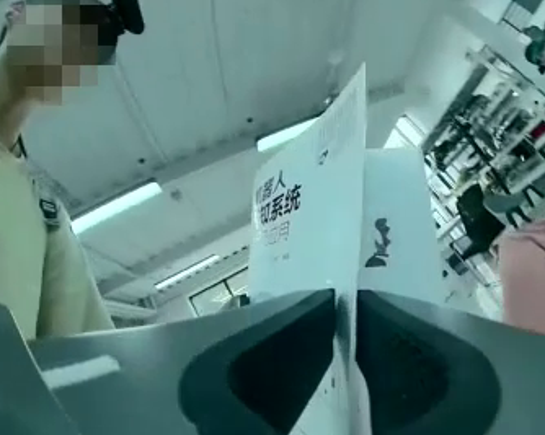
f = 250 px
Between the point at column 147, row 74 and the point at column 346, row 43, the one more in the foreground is the point at column 147, row 74.
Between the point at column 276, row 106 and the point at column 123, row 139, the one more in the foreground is the point at column 123, row 139.
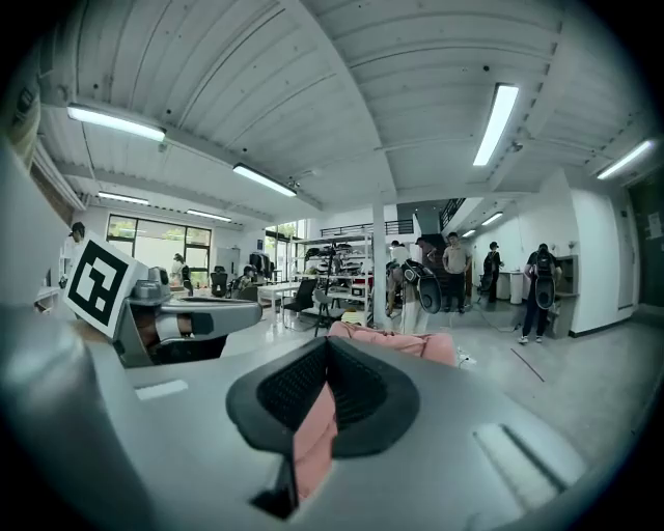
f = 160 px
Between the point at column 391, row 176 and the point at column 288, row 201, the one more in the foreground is the point at column 391, row 176.
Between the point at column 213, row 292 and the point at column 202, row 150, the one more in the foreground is the point at column 202, row 150.
